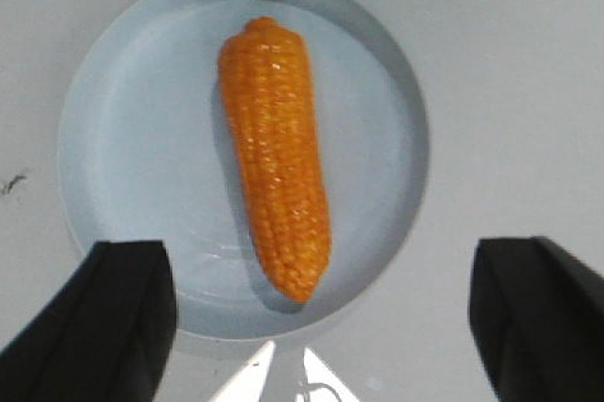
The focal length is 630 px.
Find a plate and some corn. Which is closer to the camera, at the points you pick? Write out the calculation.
Plate: pixel (148, 171), depth ≈ 32.4 cm
Corn: pixel (264, 73), depth ≈ 27.9 cm
Comparison: 27.9 < 32.4
Answer: corn
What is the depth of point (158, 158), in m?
0.324
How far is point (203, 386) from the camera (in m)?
0.323
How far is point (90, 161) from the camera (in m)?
0.322
